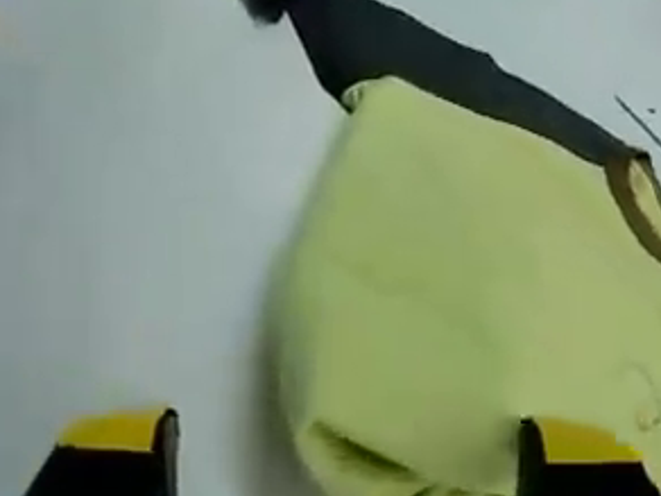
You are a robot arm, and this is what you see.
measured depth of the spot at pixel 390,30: 35 cm
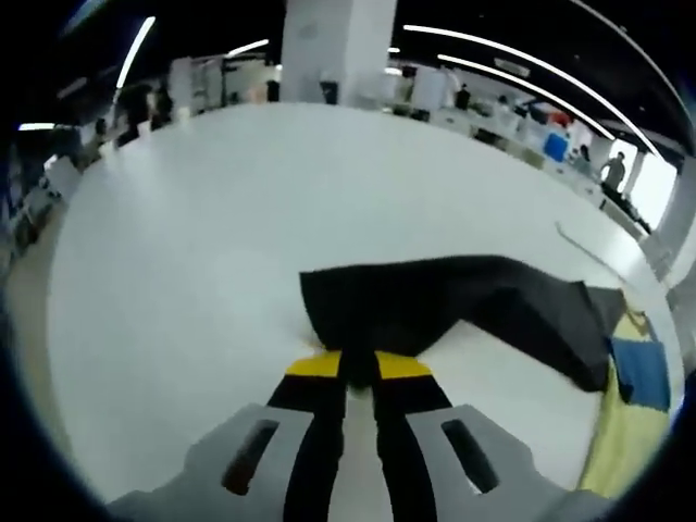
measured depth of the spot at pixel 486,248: 21 cm
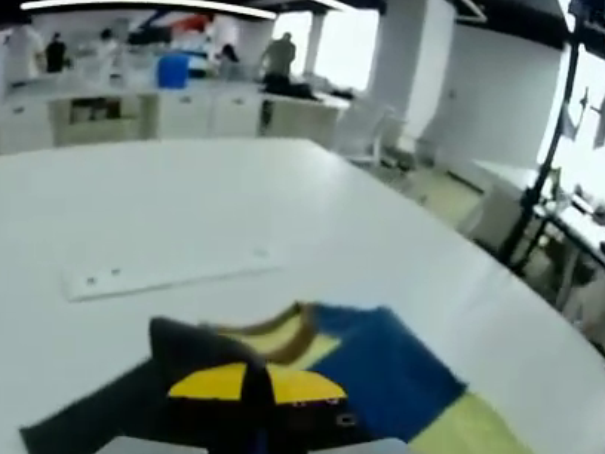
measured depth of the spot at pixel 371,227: 59 cm
